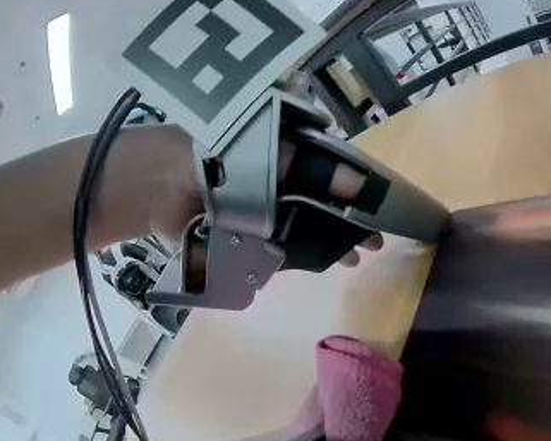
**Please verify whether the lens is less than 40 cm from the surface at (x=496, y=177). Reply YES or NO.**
YES

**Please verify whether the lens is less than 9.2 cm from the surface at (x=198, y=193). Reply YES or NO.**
NO

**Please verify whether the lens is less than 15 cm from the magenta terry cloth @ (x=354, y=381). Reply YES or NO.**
YES

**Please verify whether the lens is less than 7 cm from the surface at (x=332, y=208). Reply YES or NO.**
NO

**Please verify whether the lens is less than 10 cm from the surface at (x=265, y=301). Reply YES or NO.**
NO

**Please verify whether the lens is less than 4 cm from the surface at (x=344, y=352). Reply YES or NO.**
NO

